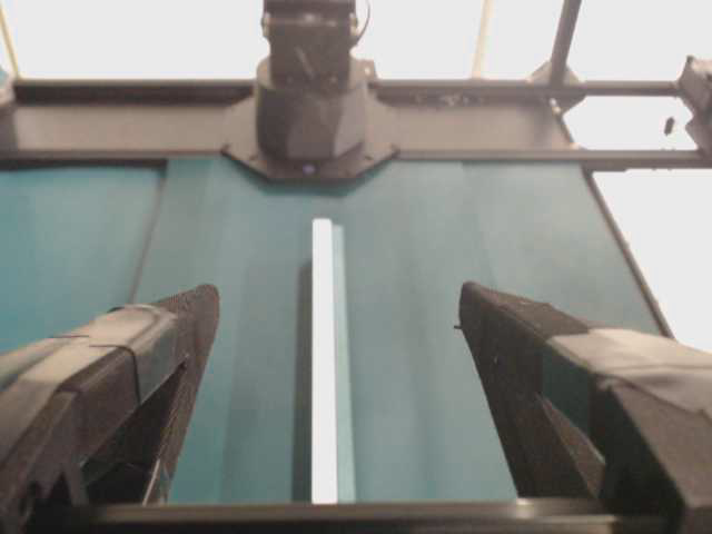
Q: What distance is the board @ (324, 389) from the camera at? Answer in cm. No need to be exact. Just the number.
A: 51
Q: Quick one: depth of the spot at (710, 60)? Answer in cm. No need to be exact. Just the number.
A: 87
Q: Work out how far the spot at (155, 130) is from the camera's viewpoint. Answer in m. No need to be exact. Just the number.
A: 0.78
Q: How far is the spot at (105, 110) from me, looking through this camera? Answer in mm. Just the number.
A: 815
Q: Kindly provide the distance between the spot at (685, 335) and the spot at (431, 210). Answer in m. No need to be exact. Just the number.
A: 0.25
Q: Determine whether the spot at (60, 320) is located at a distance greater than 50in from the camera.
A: No.
